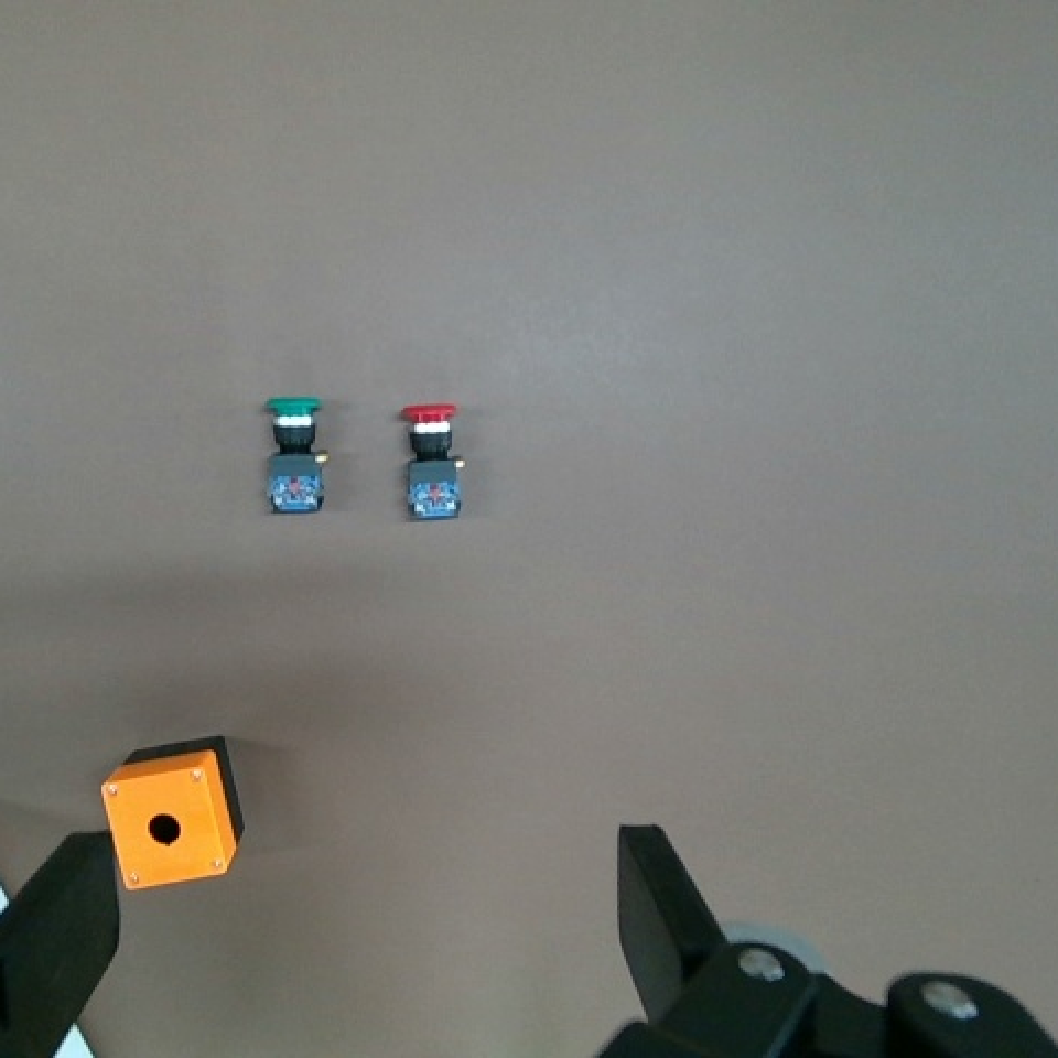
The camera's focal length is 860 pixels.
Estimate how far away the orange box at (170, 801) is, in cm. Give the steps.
Actual span ≈ 9.4 cm
Endpoints: (160, 748), (186, 880)
Apparent span = √((186 − 160)² + (880 − 748)²) = 135 px
Depth = focal length × actual span / apparent span = 860 × 9.4 / 135 = 59.9 cm
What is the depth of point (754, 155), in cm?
58.7
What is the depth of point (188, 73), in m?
0.58
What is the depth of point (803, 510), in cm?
61.9
